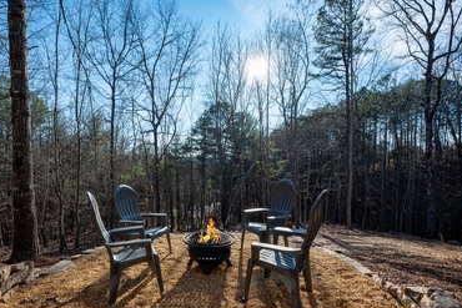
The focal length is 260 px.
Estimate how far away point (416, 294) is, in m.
2.153
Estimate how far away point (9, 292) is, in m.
2.445
